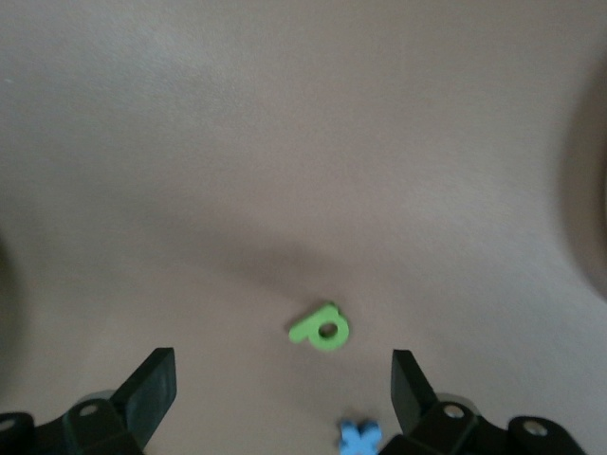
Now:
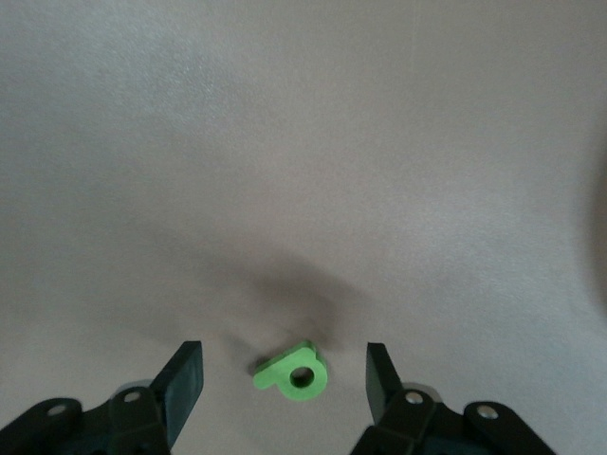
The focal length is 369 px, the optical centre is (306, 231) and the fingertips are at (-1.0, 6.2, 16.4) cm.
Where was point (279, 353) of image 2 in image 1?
[307, 311]
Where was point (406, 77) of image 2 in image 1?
[399, 83]
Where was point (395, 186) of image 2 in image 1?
[394, 172]
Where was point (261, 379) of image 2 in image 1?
[295, 333]
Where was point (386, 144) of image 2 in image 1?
[385, 138]
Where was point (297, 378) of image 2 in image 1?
[324, 331]
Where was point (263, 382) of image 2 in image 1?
[296, 336]
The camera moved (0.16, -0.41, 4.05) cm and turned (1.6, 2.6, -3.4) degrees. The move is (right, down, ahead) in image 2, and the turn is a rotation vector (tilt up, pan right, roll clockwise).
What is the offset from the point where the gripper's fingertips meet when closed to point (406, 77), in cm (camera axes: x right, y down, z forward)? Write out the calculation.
Same point in image 1: (399, 83)
Lens distortion: small
Corrected for the turn = (399, 83) rotated by (-1.6, -2.6, 3.4) degrees = (389, 101)
Parallax in y = 101 - 77 = 24 px
Pixels from centre = 101 - 231 = -130 px
Depth = (focal length × move down - pixels from centre × move ahead) / parallax = (369 × (-0.41) - (-130) × 4.05) / 24 = (-151.29 - (-526.5)) / 24 = 375.21 / 24 = 15.6 cm
Right of the camera = (x - centre x) × depth / focal length = (406 - 306) × 15.6 / 369 = 4.2 cm
Down from the camera = (y - centre y) × depth / focal length = (77 - 231) × 15.6 / 369 = -6.5 cm
Offset = (right, down, depth) - fingertips = (4.2, -6.5, 15.6) - (-1.0, 6.2, 16.4) = (5.2, -12.7, -0.8) cm
Would the fingertips close on that exact spot? no
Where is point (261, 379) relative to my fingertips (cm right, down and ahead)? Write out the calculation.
Same point in image 1: (295, 333)
Lens distortion: small
Corrected for the turn = (295, 333) rotated by (-1.6, -2.6, 3.4) degrees = (272, 343)
Parallax in y = 343 - 379 = -36 px
Pixels from centre = 343 - 231 = 112 px
Depth = (focal length × move down - pixels from centre × move ahead) / parallax = (369 × (-0.41) - 112 × 4.05) / (-36) = (-151.29 - 453.6) / (-36) = -604.89 / (-36) = 16.8 cm
Right of the camera = (x - centre x) × depth / focal length = (261 - 306) × 16.8 / 369 = -2.0 cm
Down from the camera = (y - centre y) × depth / focal length = (379 - 231) × 16.8 / 369 = 6.7 cm
Offset = (right, down, depth) - fingertips = (-2.0, 6.7, 16.8) - (-1.0, 6.2, 16.4) = (-1.0, 0.5, 0.4) cm
Would the fingertips close on that exact spot? yes
